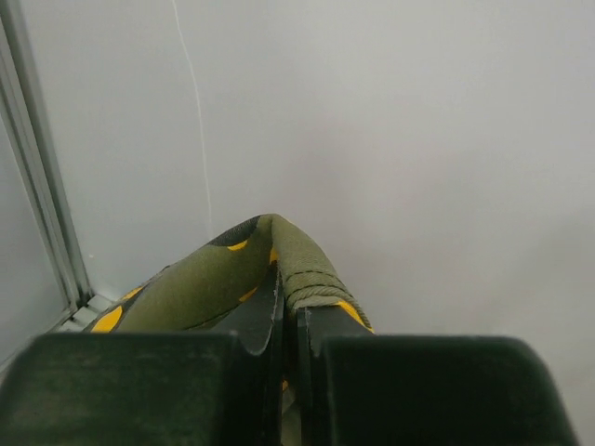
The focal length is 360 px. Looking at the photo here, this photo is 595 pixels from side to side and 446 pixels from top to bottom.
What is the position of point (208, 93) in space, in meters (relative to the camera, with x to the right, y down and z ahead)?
(-0.078, -0.116, 0.315)

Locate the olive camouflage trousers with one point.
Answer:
(196, 289)

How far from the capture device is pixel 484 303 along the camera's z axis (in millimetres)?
333

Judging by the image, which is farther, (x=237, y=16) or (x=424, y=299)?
(x=424, y=299)

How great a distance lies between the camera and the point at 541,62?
222 millimetres

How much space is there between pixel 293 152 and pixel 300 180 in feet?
0.089

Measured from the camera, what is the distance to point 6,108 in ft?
1.246

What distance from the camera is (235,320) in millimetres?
89

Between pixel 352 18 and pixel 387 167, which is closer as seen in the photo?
pixel 352 18

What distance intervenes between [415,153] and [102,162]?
0.344 meters

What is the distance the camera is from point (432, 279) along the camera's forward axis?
0.340 m

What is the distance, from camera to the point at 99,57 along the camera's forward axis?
13.22 inches

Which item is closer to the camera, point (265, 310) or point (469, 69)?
point (265, 310)

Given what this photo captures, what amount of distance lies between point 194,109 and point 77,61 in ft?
0.435

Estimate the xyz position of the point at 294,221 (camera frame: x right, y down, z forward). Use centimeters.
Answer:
(-0.4, -0.5, 36.0)

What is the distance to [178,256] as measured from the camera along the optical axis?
46.4 cm

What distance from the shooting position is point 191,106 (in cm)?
32.9

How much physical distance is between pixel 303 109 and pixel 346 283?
186 mm
